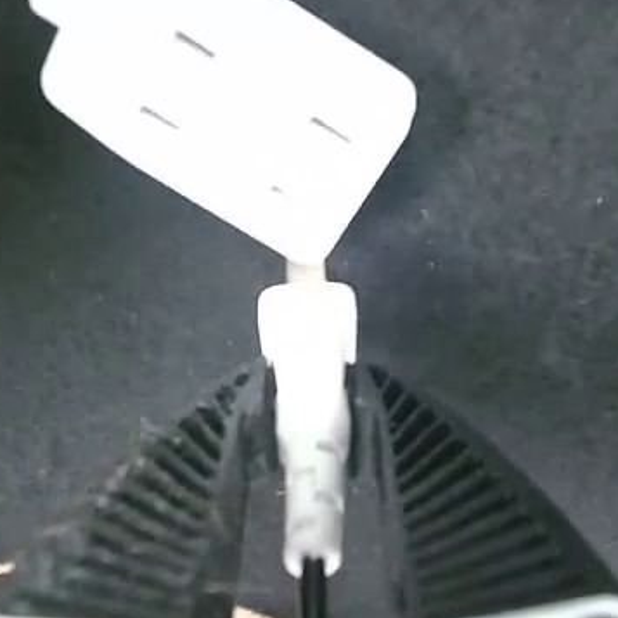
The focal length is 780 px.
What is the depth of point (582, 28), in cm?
12.0
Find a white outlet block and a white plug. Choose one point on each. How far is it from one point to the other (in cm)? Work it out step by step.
White outlet block: pixel (224, 113), depth ~ 11.4 cm
White plug: pixel (305, 379), depth ~ 12.4 cm
Difference across the image ~ 4.2 cm
Depth difference = 12.4 - 11.4 = 1.0 cm
Total distance = sqrt(difference across the image**2 + depth difference**2) = sqrt(4.2**2 + 1.0**2) = 4.3 cm
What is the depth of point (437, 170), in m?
0.13
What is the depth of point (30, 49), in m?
0.12
